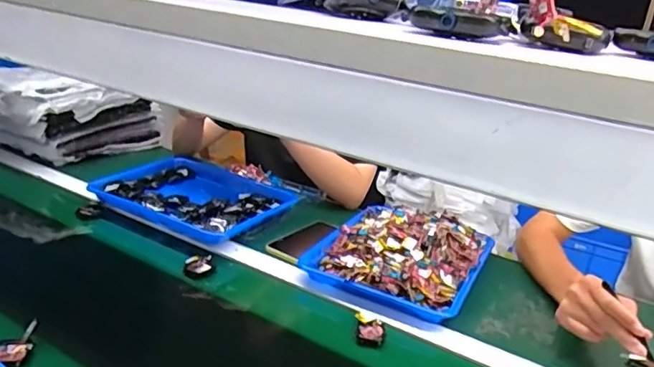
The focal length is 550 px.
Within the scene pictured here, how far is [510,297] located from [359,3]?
2.123ft

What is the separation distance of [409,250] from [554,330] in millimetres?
232

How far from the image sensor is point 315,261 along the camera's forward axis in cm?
84.4

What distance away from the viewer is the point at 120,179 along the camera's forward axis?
100.0cm

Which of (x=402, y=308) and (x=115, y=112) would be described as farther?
(x=115, y=112)

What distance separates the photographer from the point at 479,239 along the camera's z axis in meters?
0.927

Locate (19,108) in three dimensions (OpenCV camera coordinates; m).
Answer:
(-0.583, -0.142, 1.041)

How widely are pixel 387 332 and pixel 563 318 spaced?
22.3cm

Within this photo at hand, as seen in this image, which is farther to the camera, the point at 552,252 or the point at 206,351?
the point at 206,351

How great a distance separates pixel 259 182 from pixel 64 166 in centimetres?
40.0

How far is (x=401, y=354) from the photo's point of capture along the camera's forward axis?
69.1cm

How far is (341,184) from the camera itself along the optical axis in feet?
3.475

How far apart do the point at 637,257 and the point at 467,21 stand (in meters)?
0.839

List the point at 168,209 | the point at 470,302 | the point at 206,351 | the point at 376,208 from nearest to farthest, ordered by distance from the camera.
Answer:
the point at 470,302, the point at 168,209, the point at 376,208, the point at 206,351

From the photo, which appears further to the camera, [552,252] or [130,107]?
[130,107]

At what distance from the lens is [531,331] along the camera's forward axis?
752mm

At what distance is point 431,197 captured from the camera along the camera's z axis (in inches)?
60.72

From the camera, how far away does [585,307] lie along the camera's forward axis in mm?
680

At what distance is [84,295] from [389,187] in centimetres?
85.2

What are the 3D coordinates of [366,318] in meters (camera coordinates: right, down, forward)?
(0.053, 0.179, 0.728)

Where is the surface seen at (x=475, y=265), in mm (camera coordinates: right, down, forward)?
(227, 125, 837)

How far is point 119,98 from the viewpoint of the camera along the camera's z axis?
3.892 ft

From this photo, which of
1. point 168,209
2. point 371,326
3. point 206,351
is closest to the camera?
point 371,326
